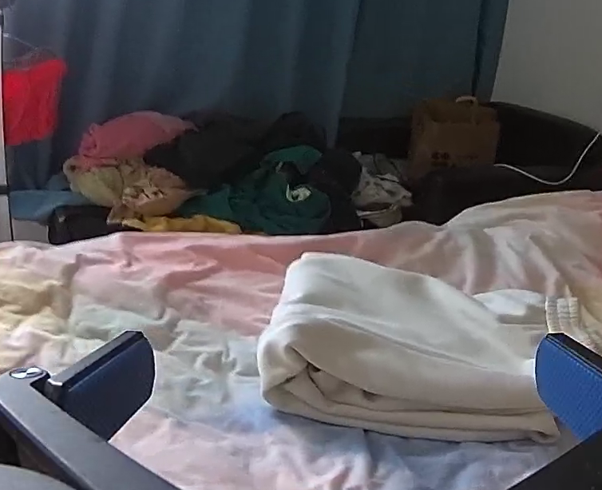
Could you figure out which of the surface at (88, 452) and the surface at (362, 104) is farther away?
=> The surface at (362, 104).
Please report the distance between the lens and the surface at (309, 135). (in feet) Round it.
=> 6 ft.
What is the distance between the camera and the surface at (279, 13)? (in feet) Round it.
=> 6 ft.
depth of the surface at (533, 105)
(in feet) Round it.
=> 7 ft.
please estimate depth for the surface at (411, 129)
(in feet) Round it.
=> 6 ft.
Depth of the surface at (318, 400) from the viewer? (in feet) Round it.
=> 2 ft.
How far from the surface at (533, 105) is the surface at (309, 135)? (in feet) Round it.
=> 3 ft.
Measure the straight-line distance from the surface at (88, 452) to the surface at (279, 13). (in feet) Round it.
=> 6 ft.
